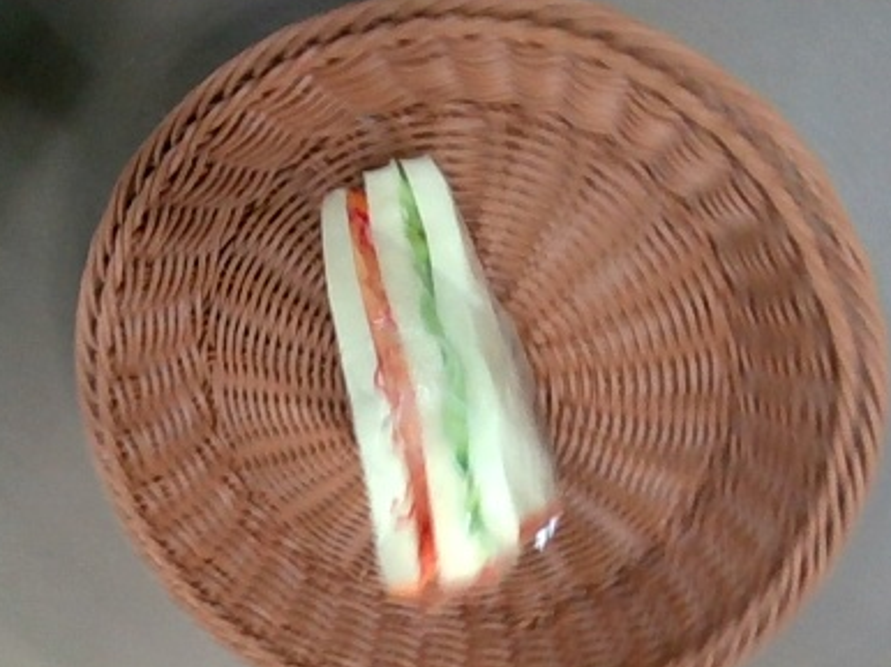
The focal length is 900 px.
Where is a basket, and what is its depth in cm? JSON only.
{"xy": [725, 155], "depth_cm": 29.3}
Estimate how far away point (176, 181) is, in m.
0.325
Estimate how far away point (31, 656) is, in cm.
49.1
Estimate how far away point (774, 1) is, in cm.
30.5
